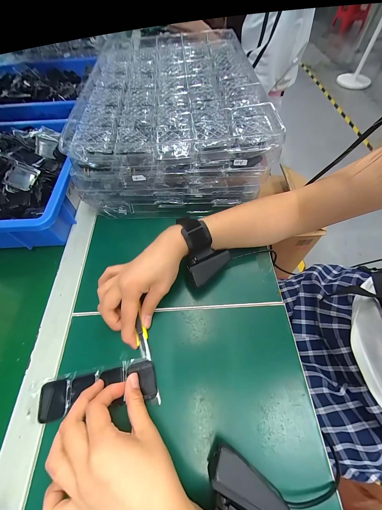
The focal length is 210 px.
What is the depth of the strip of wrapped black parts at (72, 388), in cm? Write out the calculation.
Opposite edges: (39, 403), (156, 376)
Actual size ≈ 14.2 cm
Apparent size = √((156 − 39)² + (403 − 376)²) = 120 px
Distance = focal length × actual size ÷ apparent size = 210 × 14.2 ÷ 120 = 24.9 cm
